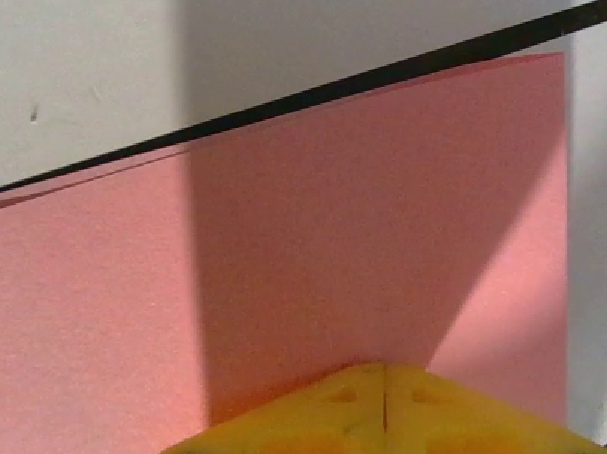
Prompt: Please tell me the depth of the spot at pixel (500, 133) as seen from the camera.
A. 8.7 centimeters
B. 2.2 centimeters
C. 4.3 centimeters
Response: A

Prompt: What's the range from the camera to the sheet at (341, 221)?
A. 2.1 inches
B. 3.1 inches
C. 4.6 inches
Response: B

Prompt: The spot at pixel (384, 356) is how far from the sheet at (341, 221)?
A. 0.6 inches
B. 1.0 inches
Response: B

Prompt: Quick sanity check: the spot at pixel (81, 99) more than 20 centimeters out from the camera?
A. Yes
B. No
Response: B

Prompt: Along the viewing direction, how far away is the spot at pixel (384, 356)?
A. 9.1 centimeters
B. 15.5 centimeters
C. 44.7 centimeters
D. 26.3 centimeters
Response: A

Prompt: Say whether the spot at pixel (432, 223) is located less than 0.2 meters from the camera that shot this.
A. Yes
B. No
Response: A

